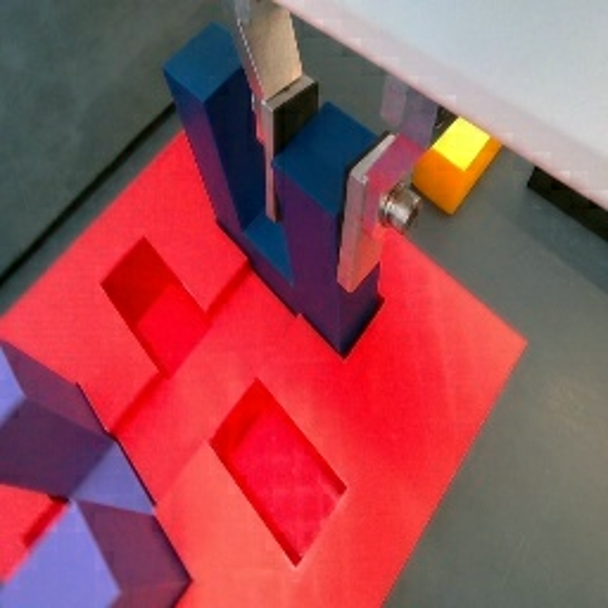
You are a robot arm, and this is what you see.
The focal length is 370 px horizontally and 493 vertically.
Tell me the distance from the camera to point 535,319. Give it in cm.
about 24 centimeters
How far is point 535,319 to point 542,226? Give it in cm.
about 6 centimeters
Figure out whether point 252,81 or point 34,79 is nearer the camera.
point 252,81
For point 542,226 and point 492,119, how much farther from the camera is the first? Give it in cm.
about 20 centimeters
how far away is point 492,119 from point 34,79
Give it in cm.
about 35 centimeters
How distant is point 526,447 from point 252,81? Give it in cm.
about 21 centimeters
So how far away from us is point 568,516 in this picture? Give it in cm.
about 20 centimeters
